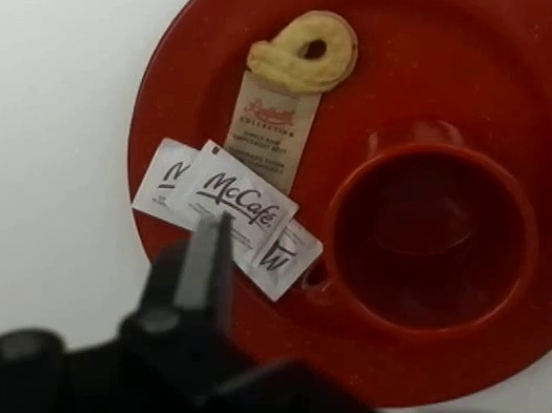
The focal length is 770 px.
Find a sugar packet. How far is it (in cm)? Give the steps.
Pixel: (174, 156)
Edges: (162, 219), (189, 147)
Size in the image = sqrt((189 - 162)**2 + (219 - 147)**2) = 77 px
Real size ~ 4.3 cm
Distance = focal length * real size / size in the image = 770 * 4.3 / 77 = 43.0 cm
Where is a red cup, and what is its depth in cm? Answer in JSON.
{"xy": [431, 219], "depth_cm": 42.0}
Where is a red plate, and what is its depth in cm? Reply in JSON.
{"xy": [487, 58], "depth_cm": 39.1}
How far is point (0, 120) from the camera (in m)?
0.437
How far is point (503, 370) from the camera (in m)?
0.436
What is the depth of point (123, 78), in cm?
42.2
